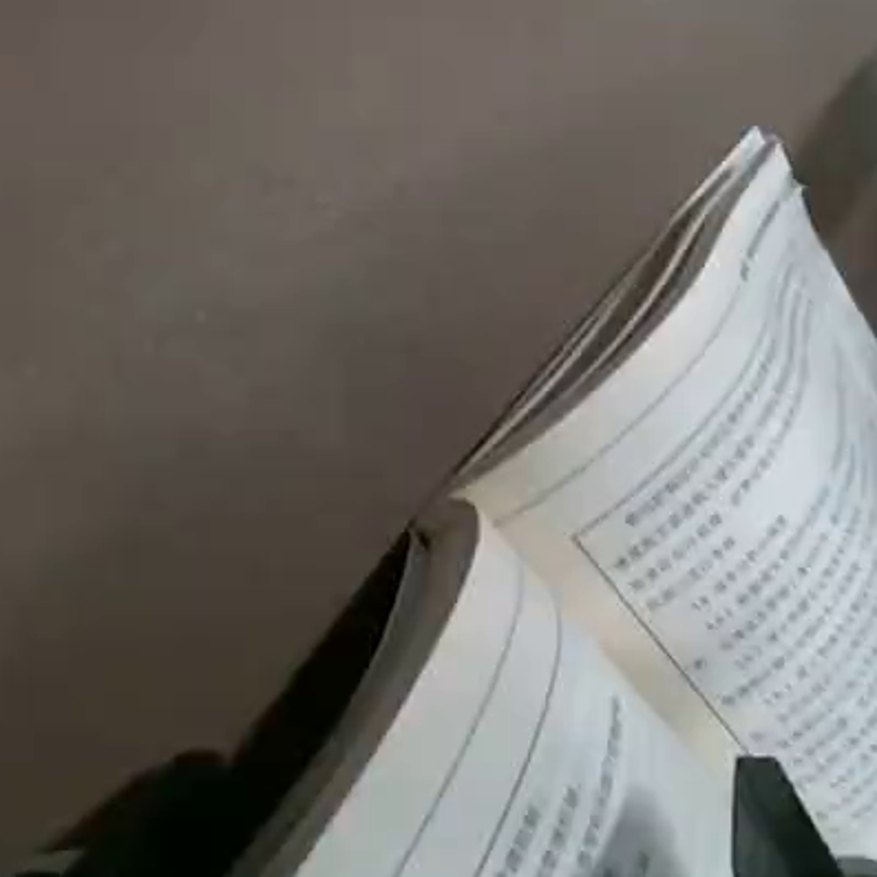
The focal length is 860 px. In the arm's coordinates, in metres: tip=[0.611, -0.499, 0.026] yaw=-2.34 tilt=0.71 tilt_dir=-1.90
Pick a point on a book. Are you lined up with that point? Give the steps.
Book: at (692, 562)
Going straight down, the gripper lands at: (486, 769)
Offset right in the picture ≈ 0.054 m
Offset up in the picture ≈ 0.039 m
Picture right, in the arm's axes = (cos(yaw), sin(yaw)) = (cos(-2.34), sin(-2.34)) = (-0.696, -0.718)
Picture up, in the arm's axes = (-sin(yaw), cos(yaw)) = (0.718, -0.696)
Move = offset right · picture right + offset up · picture up = 0.054 · (-0.696, -0.718) + 0.039 · (0.718, -0.696) = (-0.010, -0.066) m
New position = tip + move = (0.611, -0.499) + (-0.010, -0.066) = (0.601, -0.565) m
Length of the move = √((-0.010)² + (-0.066)²) = 0.067 m
Lined up (within 0.02 m)? 0.067 ≥ 0.02, so no
